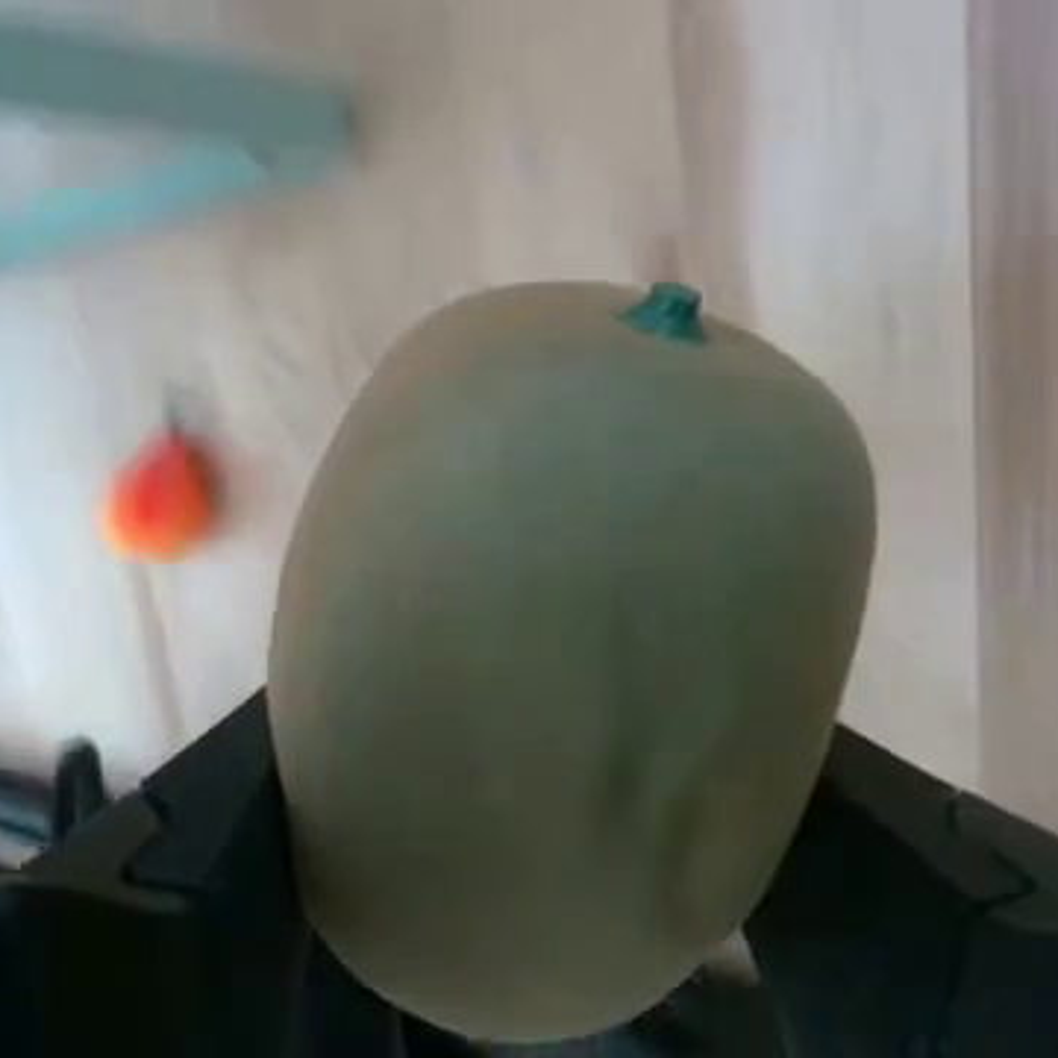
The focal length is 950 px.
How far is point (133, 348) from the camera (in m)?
0.296
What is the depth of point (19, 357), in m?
0.332
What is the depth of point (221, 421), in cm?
28.2
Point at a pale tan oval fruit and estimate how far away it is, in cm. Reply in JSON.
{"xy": [568, 648], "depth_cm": 6.8}
